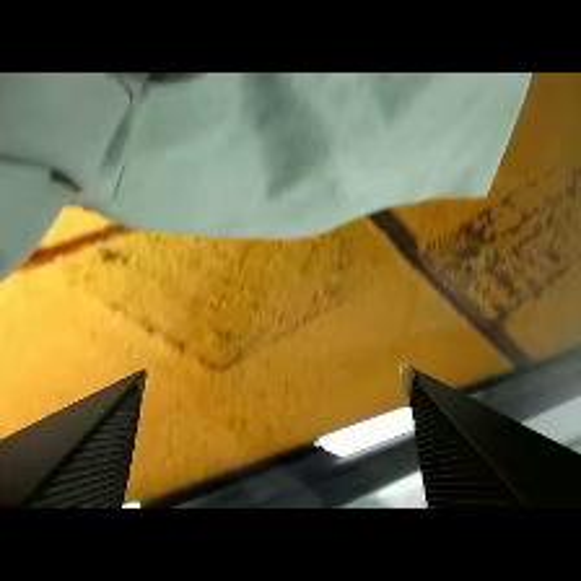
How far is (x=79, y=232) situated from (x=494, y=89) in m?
0.19

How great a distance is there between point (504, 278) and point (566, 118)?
0.284 feet

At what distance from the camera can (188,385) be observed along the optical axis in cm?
21.4

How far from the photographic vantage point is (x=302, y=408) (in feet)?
0.83

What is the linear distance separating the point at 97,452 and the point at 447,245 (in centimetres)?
22.2

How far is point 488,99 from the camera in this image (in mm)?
268

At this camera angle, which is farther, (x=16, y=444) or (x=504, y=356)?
(x=504, y=356)

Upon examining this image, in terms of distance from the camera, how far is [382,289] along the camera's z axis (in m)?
0.26

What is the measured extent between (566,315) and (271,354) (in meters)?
0.23

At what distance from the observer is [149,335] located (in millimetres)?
199

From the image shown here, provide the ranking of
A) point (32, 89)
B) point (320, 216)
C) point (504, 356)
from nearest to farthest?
point (32, 89) < point (320, 216) < point (504, 356)

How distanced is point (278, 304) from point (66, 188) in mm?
90

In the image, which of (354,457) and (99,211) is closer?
(99,211)

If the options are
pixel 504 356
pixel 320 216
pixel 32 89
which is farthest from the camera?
pixel 504 356

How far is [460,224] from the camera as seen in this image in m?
0.28

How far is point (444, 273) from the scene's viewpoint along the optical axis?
28.8cm

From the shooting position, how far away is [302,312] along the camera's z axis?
238mm

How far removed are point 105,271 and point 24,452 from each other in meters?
0.10

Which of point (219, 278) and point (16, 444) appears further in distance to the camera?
point (219, 278)

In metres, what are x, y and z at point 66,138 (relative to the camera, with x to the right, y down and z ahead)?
(-0.054, -0.043, 0.166)

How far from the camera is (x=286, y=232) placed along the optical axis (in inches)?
8.76

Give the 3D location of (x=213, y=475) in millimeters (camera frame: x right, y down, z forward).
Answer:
(-21, 66, 234)

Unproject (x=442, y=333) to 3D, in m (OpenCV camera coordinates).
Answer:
(0.083, 0.016, 0.300)
